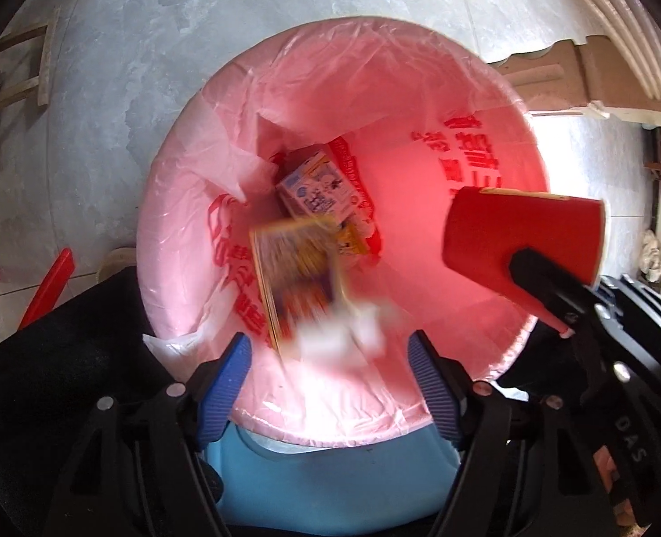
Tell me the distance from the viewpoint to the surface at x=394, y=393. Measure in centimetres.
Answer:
Looks like 19.7 centimetres.
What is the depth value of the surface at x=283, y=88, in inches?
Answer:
About 4.1 inches from the camera.
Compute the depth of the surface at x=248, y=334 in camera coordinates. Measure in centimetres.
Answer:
19.1 centimetres, roughly.
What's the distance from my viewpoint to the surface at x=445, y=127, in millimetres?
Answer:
Roughly 164 millimetres from the viewpoint.
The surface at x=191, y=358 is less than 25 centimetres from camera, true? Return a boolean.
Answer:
true
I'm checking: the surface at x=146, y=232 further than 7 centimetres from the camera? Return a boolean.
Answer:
true
